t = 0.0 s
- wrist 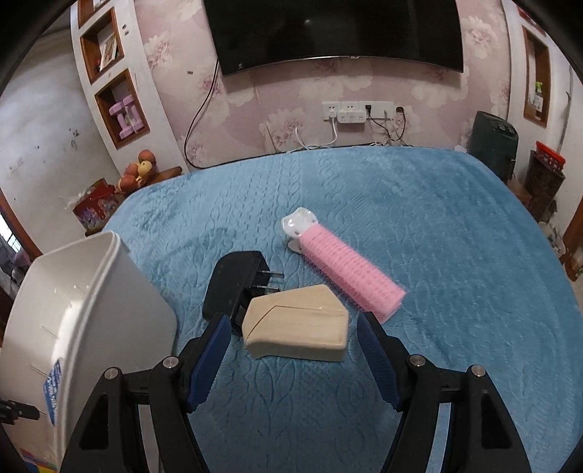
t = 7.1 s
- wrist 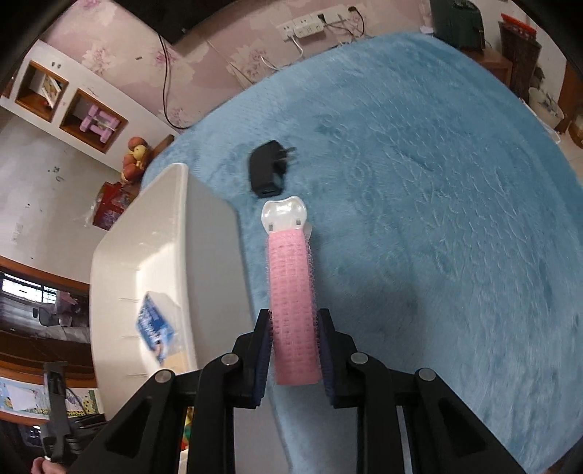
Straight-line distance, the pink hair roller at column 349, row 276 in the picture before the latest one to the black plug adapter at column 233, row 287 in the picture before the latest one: 8 centimetres.
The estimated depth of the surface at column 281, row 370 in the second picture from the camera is 10 centimetres.
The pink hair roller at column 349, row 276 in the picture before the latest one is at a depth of 14 centimetres.
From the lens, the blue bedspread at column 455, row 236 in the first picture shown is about 17 centimetres away.
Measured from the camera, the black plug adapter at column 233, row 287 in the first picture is 14 centimetres away.
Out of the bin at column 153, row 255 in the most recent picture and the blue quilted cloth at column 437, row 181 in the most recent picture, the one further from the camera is the bin.
